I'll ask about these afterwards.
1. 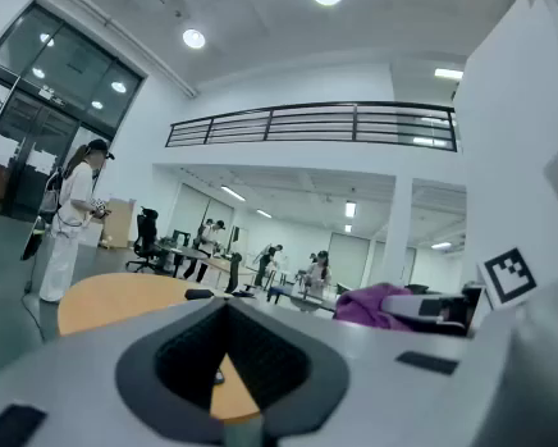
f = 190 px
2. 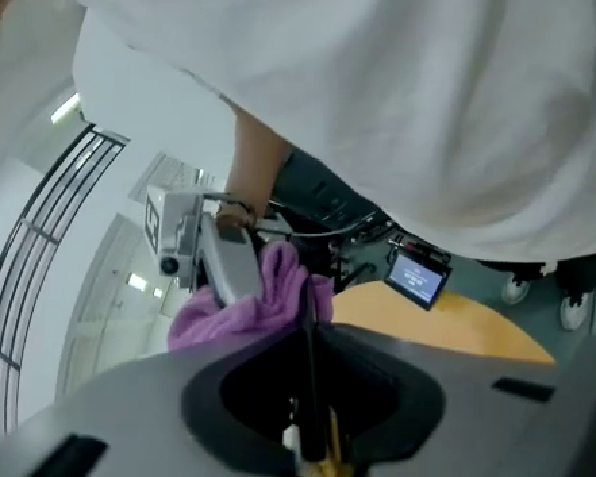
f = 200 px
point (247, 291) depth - 0.13 metres
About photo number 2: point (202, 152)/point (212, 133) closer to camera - point (212, 133)
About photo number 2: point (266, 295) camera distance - 0.13 metres
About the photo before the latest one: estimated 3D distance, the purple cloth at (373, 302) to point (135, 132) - 5.18 metres
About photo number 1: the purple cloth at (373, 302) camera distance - 0.25 metres
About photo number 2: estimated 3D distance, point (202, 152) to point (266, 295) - 2.54 metres
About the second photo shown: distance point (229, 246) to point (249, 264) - 0.02 metres
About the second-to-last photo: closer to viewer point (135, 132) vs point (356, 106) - point (356, 106)
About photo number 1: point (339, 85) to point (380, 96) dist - 0.77 metres
